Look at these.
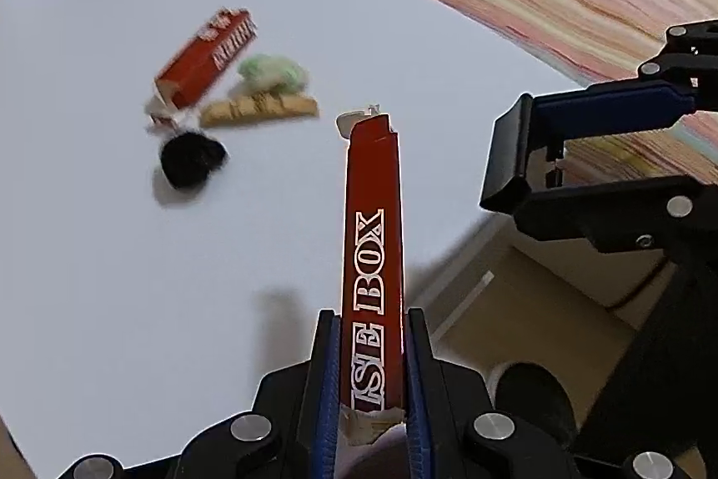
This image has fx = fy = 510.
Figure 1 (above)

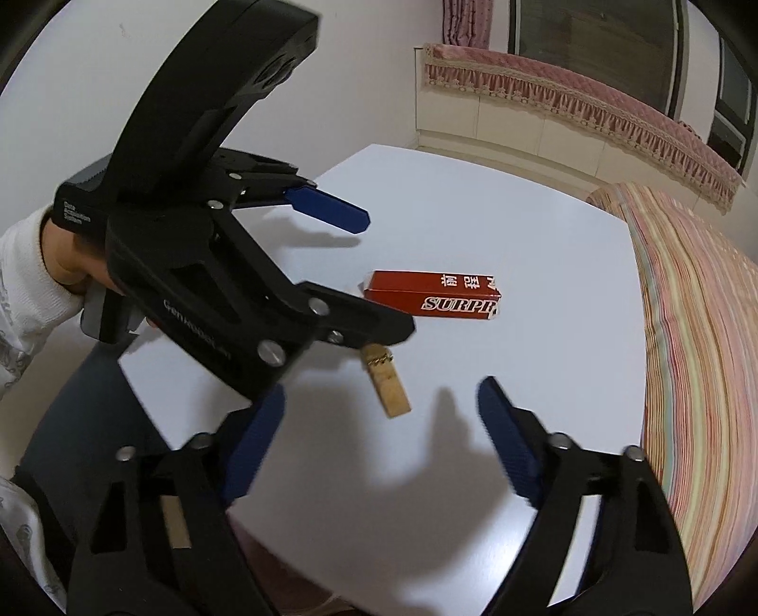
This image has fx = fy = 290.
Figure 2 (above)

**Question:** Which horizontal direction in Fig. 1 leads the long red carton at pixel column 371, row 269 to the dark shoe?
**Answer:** right

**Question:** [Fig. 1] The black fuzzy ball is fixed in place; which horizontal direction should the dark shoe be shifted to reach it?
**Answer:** left

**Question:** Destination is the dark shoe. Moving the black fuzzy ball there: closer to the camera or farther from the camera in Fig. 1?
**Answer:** farther

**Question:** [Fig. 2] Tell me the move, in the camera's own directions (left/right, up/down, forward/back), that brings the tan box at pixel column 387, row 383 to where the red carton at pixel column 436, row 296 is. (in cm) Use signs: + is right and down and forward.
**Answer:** (+2.9, -4.5, +2.4)

